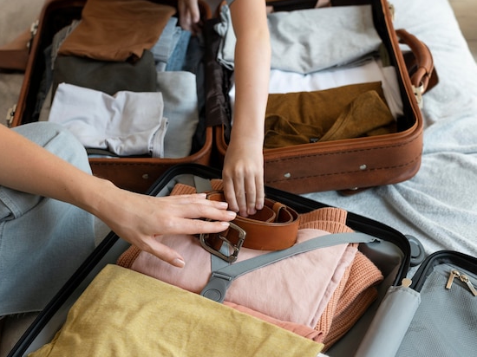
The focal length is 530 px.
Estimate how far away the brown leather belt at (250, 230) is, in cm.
78.5
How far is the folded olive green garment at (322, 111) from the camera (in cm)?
111.9
